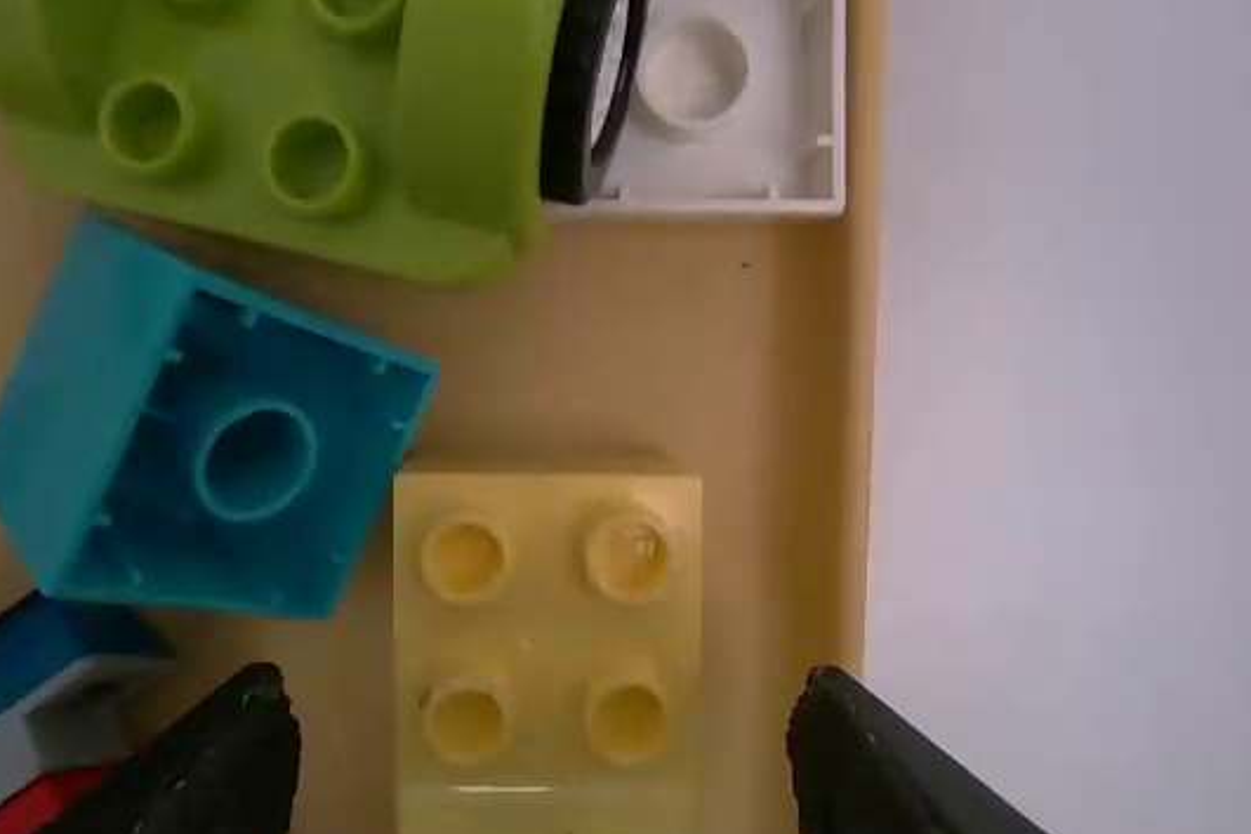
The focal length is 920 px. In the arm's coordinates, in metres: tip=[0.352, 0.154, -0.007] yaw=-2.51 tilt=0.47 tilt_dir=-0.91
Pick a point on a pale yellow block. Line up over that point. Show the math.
Pale yellow block: pixel (550, 623)
Going straight down, the gripper lands at: (541, 713)
Gap right in the picture: about 0.001 m
Gap up in the picture: about 0.009 m
Picture right, in the arm's axes = (cos(yaw), sin(yaw)) = (cos(-2.51), sin(-2.51)) = (-0.807, -0.590)
Picture up, in the arm's axes = (-sin(yaw), cos(yaw)) = (0.590, -0.807)
Move = gap right * picture right + gap up * picture up = 0.001 * (-0.807, -0.590) + 0.009 * (0.590, -0.807) = (0.005, -0.008) m
Target = tip + move = (0.352, 0.154) + (0.005, -0.008) = (0.357, 0.146) m
Distance to move = sqrt(0.005^2 + (-0.008)^2) = 0.009 m
Lined up before the move (within 0.02 m)? 0.009 < 0.02, so yes
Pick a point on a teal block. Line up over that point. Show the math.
Teal block: pixel (88, 425)
Going straight down, the gripper lands at: (541, 713)
Gap right in the picture: about -0.042 m
Gap up in the picture: about 0.031 m
Picture right, in the arm's axes = (cos(yaw), sin(yaw)) = (cos(-2.51), sin(-2.51)) = (-0.807, -0.590)
Picture up, in the arm's axes = (-sin(yaw), cos(yaw)) = (0.590, -0.807)
Move = gap right * picture right + gap up * picture up = -0.042 * (-0.807, -0.590) + 0.031 * (0.590, -0.807) = (0.052, 0.000) m
Target = tip + move = (0.352, 0.154) + (0.052, 0.000) = (0.404, 0.154) m
Distance to move = sqrt(0.052^2 + 0.000^2) = 0.052 m
Lined up before the move (within 0.02 m)? 0.052 >= 0.02, so no
